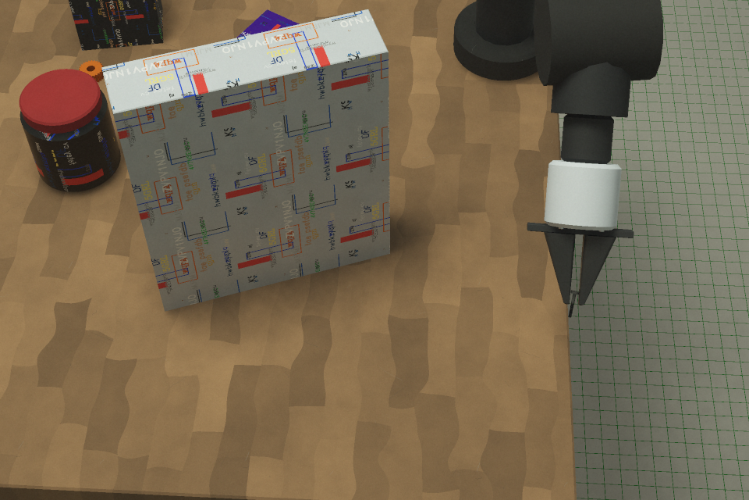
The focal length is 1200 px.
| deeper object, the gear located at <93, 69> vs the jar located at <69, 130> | gear |
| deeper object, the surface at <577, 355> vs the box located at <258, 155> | surface at <577, 355> |
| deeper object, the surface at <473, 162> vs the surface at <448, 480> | surface at <473, 162> |
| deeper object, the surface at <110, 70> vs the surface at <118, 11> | surface at <118, 11> |
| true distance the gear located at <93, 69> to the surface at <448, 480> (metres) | 0.64 |
